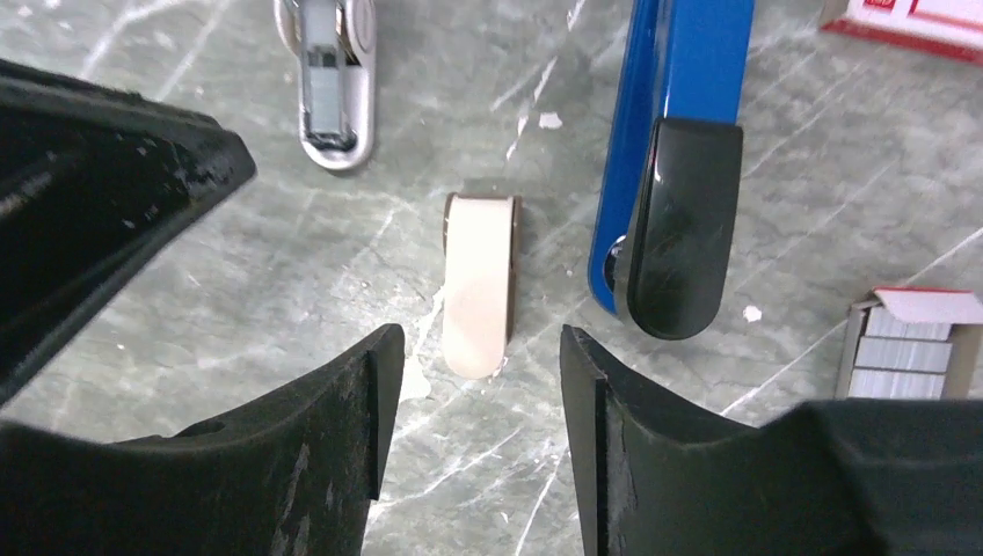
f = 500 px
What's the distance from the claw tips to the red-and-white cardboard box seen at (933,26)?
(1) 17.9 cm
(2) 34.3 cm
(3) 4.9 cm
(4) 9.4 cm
(1) 17.9 cm
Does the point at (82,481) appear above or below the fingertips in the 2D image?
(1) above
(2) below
(2) below
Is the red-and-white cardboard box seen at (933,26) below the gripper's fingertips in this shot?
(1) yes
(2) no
(2) no
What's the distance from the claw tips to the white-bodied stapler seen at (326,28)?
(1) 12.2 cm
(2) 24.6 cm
(1) 12.2 cm
